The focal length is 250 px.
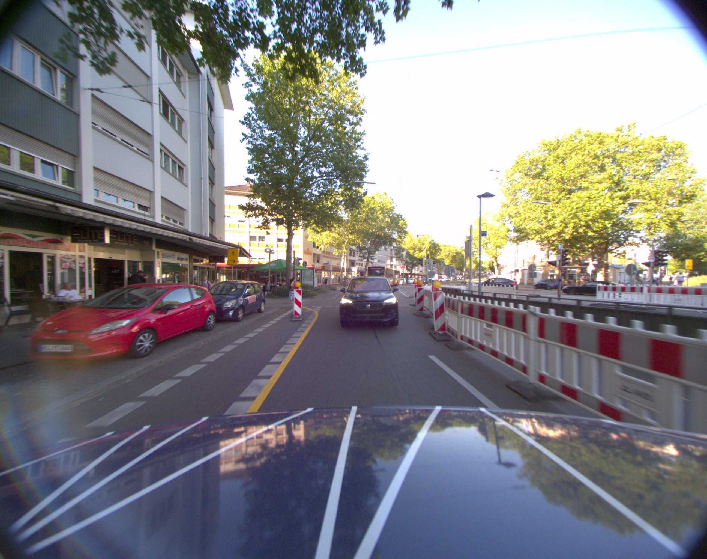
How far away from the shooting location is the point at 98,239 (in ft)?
28.1

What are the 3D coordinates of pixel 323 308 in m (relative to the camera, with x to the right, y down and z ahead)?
(-1.80, 1.46, 14.04)

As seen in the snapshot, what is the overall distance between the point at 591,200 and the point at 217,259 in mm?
44429

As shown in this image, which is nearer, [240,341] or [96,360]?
[96,360]

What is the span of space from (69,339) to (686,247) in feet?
303

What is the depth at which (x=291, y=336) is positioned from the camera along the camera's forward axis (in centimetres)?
745

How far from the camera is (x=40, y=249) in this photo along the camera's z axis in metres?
7.99

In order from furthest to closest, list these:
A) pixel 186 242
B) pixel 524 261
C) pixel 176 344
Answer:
pixel 524 261
pixel 186 242
pixel 176 344

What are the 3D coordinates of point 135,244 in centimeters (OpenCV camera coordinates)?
(-1012, -172, 1146)

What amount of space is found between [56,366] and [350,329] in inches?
246

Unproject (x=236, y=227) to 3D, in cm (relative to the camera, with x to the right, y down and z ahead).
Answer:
(-1816, -833, 3790)

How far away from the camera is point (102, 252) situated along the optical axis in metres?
10.7

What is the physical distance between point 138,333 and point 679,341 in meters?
9.04

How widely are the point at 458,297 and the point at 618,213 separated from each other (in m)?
41.5

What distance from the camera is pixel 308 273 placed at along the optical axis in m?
25.3

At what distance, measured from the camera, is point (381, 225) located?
47227mm

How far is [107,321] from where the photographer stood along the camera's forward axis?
4.75 m

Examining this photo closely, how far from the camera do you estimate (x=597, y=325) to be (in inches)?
190

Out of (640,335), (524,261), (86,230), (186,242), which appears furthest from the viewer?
(524,261)

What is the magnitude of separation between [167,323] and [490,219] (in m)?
73.5

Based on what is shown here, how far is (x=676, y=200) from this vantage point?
109 feet
